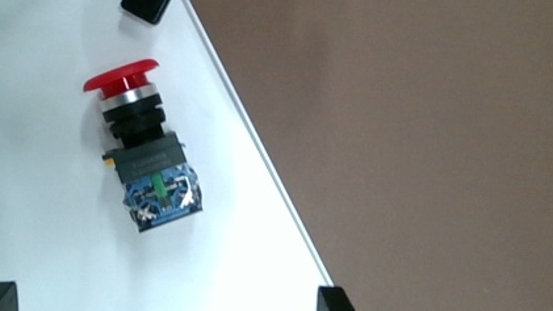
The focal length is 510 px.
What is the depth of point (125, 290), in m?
0.26
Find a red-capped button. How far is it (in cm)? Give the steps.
Location: (128, 78)
Opposite edges: (88, 91), (155, 68)
Size in the image = √((155 − 88)² + (91 − 68)²) = 71 px
Physical size ≈ 3.5 cm
Depth = focal length × physical size ÷ size in the image = 510 × 3.5 ÷ 71 = 25.1 cm
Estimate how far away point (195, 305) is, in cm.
26.6
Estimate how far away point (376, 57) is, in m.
0.43
